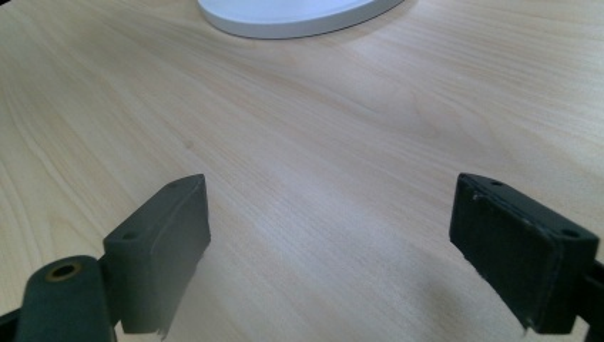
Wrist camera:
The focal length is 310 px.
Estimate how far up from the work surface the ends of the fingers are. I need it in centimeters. 3.2 cm
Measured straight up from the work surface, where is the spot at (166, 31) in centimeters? 0.0 cm
